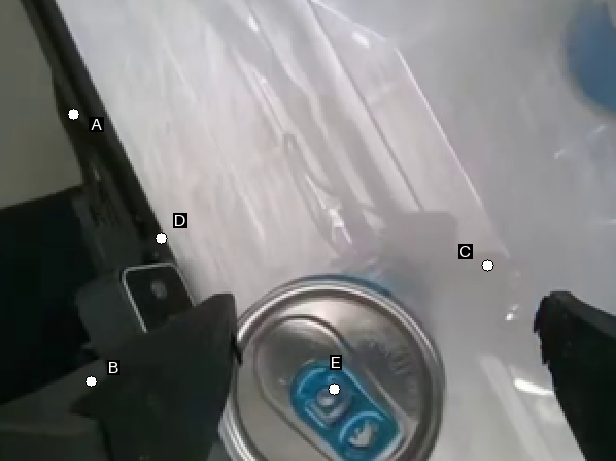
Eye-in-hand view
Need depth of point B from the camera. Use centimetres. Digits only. 6.9
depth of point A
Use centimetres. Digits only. 28.0
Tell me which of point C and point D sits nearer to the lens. point C
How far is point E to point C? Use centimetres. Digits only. 12.6
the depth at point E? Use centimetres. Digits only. 13.3
